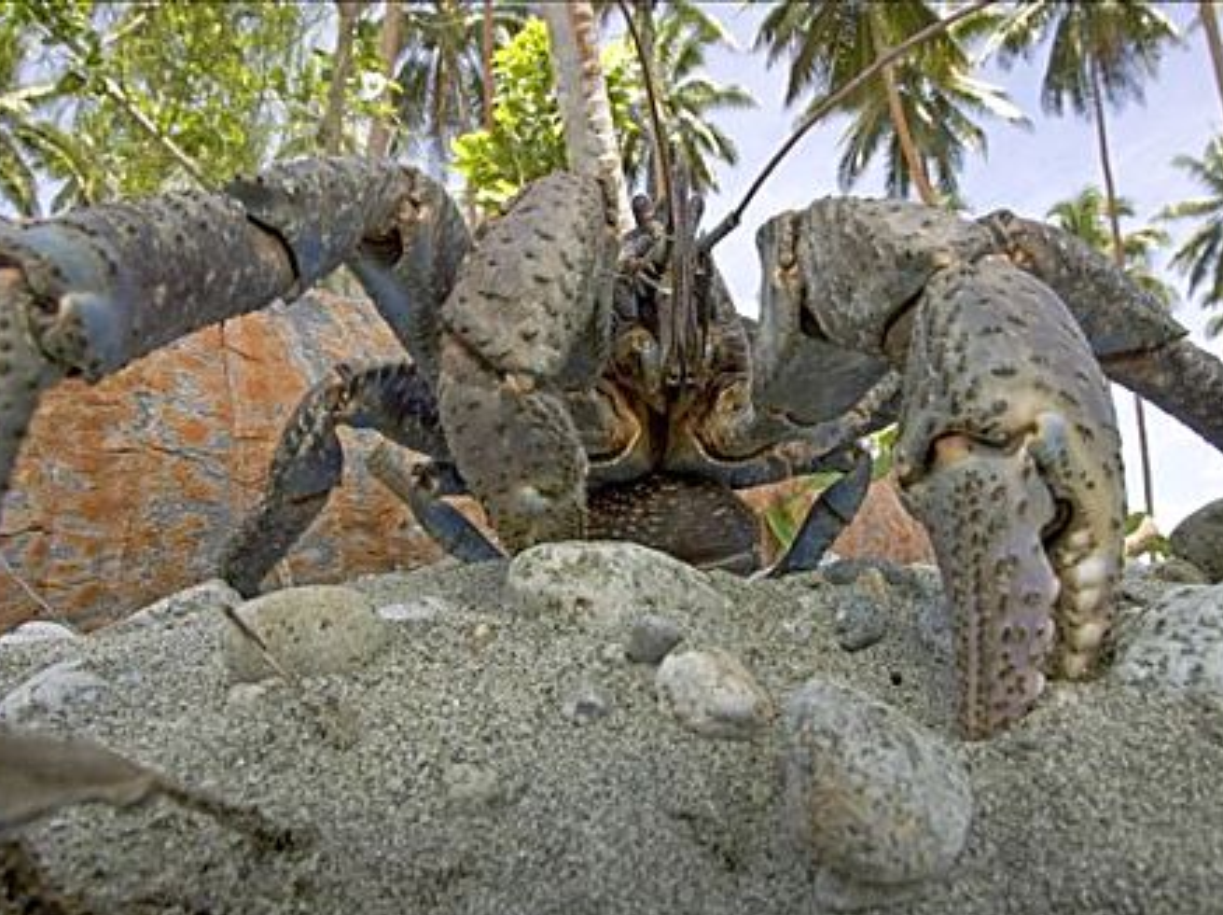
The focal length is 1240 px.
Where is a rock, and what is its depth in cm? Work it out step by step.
Pixel: (871, 796)
Edge pixels: (807, 684), (916, 882)
Apparent size = sqrt((916 - 807)^2 + (882 - 684)^2) = 226 px
True size ≈ 6.3 cm
Depth = focal length * true size / apparent size = 1240 * 6.3 / 226 = 34.6 cm
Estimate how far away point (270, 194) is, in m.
0.471
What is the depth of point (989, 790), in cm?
37.6
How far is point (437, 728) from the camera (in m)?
0.426
